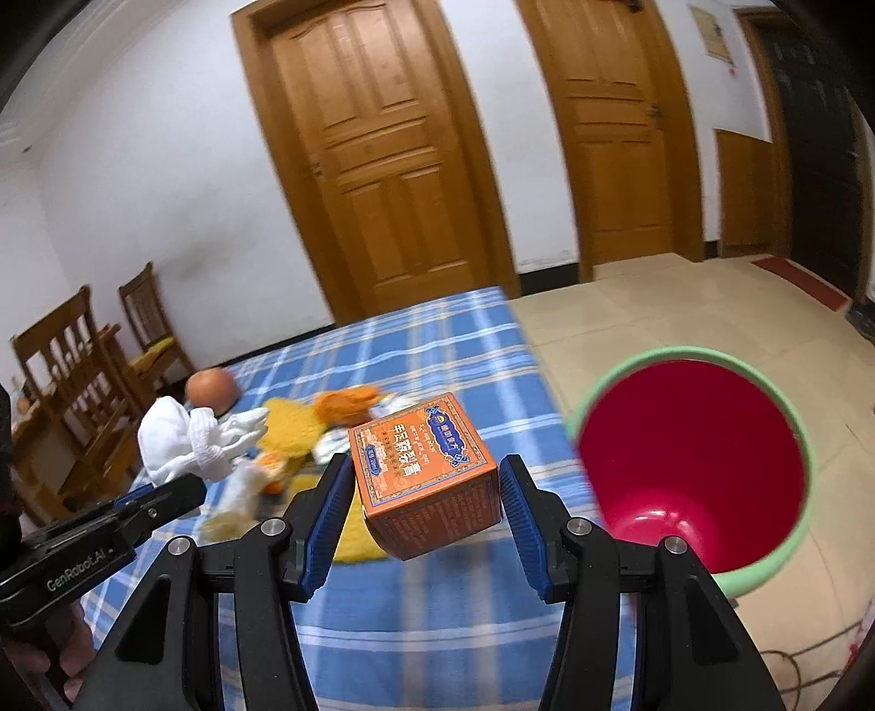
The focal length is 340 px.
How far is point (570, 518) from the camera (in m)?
0.08
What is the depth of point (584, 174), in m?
1.49
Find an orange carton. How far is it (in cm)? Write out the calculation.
Pixel: (427, 476)
Edges: (361, 501), (489, 453)
Size in the image = sqrt((489 - 361)**2 + (501 - 453)**2) = 137 px
Actual size ~ 4.4 cm
Distance = focal length * actual size / size in the image = 340 * 4.4 / 137 = 10.9 cm
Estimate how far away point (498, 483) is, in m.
0.11
